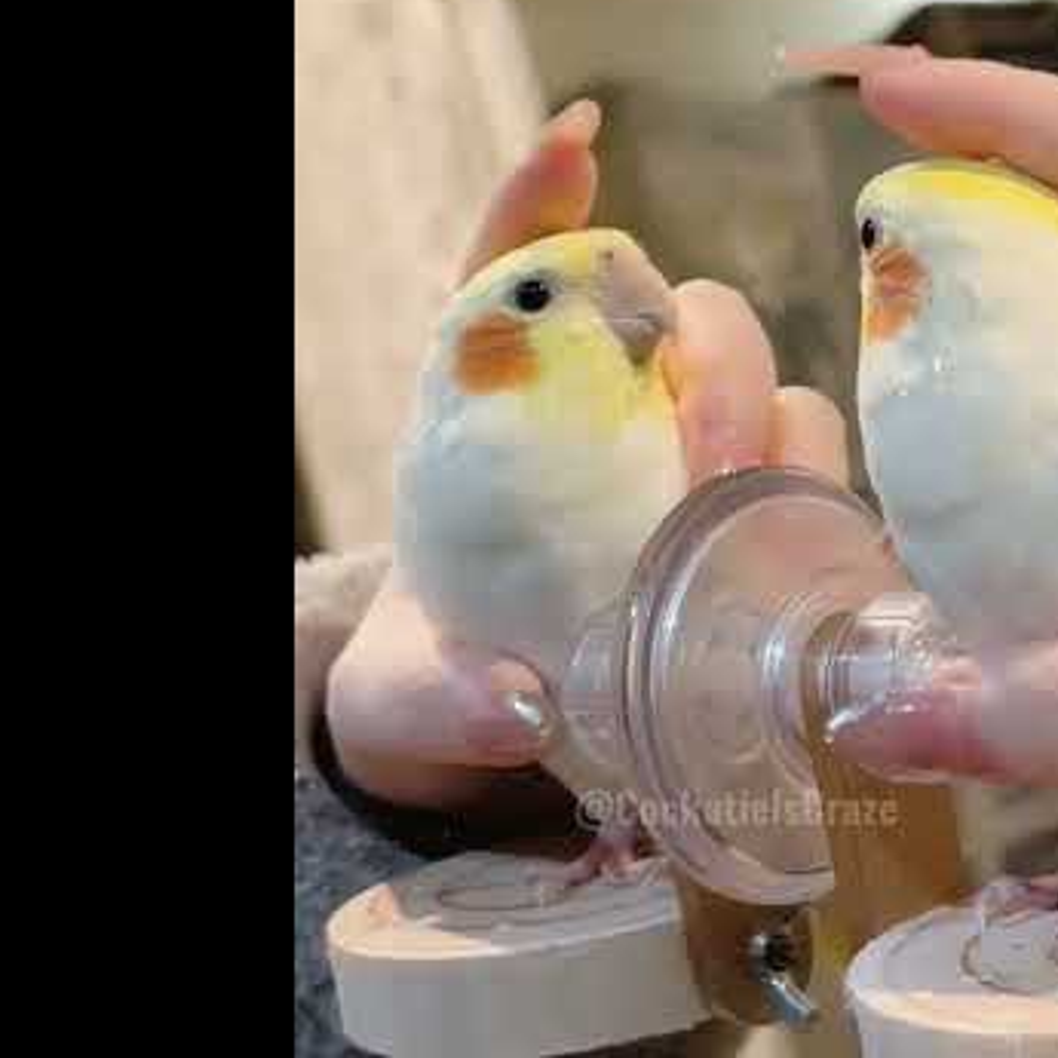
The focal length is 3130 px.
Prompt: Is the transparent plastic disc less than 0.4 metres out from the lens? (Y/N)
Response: N.

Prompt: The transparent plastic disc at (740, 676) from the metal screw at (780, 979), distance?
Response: 0.052 metres.

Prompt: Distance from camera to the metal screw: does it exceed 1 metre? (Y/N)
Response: N.

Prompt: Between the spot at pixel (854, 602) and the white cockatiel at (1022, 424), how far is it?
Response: 0.067 metres.

